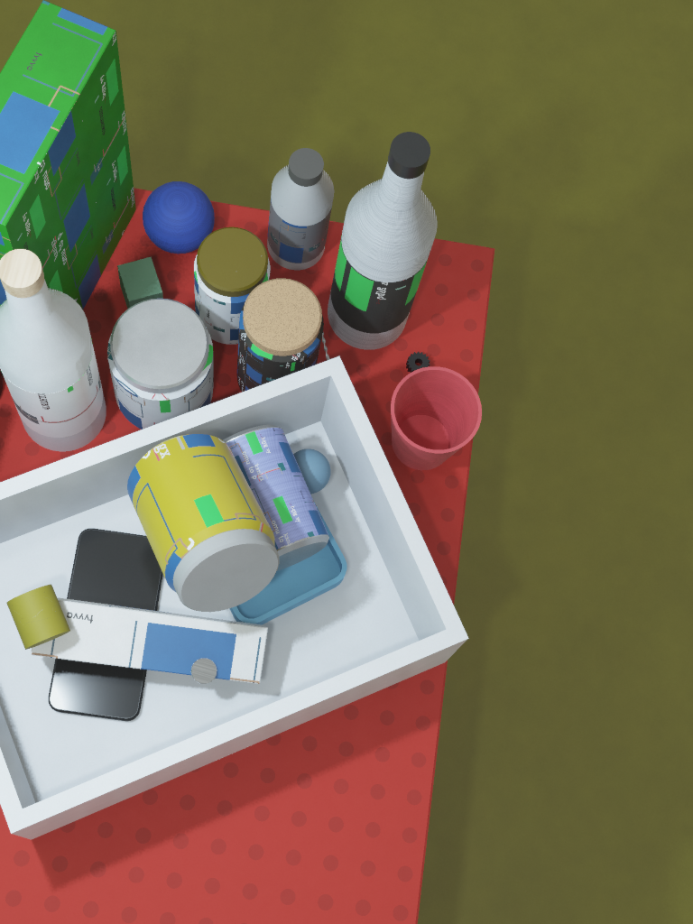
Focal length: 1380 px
Q1. the depth at the jar at (x=227, y=279)? No need to be exact.
A1. 1175mm

Q2. Assess if the bottle at (x=48, y=357) is at a larger distance from the camera than the ball at (x=178, y=217). Answer yes or no.
A2. no

Q3. Which is further off, the point at (x=35, y=539) or the point at (x=451, y=670)?
A3. the point at (x=451, y=670)

Q4. Would you say the point at (x=459, y=607) is behind the point at (x=36, y=514), depth-wise, from the camera's view? Answer yes or no.
A4. yes

Q5. Estimate the camera's range to the box at (x=157, y=641). No need to be exact.
A5. 1135mm

